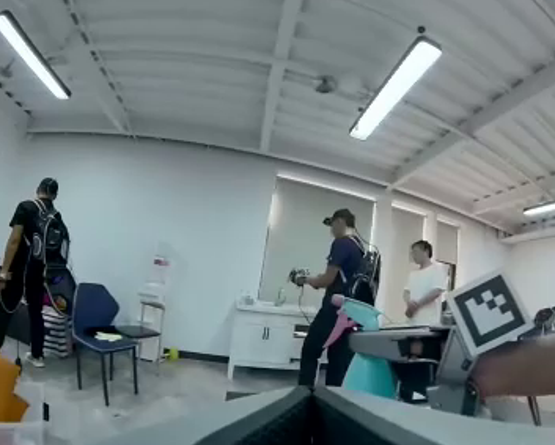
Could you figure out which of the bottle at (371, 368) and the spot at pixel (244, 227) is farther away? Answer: the spot at pixel (244, 227)
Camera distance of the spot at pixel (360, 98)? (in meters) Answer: about 2.251 meters
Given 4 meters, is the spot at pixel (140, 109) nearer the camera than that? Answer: yep
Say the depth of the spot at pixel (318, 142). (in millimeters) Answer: about 3126 millimeters
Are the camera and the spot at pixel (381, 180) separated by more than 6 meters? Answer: nope
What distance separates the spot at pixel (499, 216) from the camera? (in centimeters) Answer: about 350.0 centimeters
